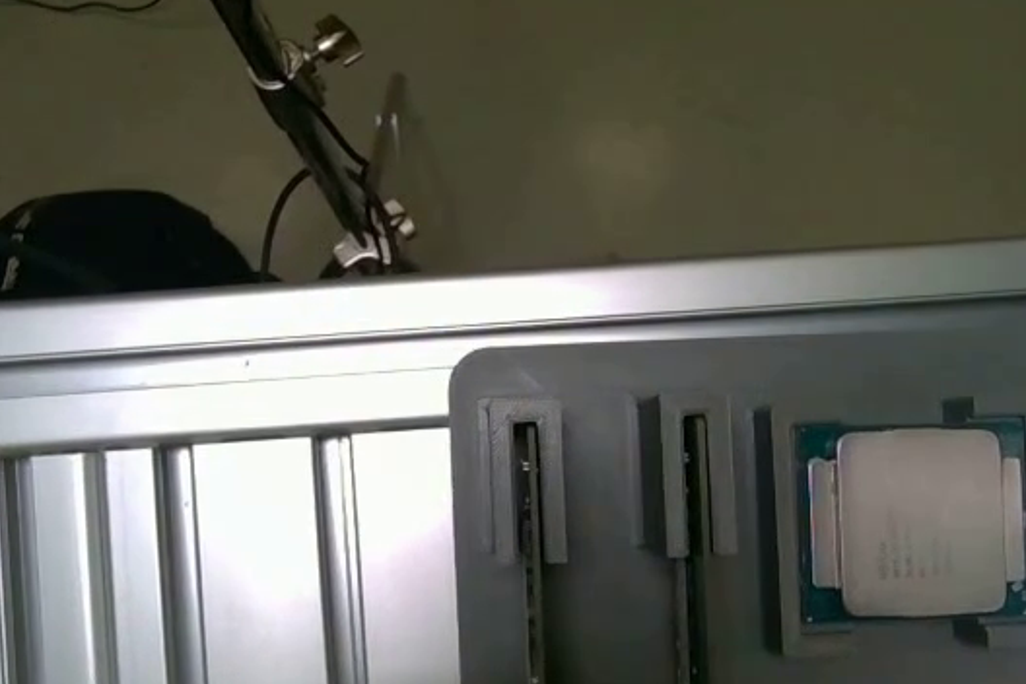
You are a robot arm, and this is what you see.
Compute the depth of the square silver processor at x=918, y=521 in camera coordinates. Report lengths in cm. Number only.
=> 17.0
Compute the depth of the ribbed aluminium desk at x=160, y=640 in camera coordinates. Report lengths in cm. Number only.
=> 18.8
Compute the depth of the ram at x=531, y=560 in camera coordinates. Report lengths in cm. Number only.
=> 16.5
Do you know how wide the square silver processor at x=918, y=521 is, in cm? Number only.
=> 4.9
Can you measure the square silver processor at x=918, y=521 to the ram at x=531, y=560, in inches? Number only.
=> 3.4
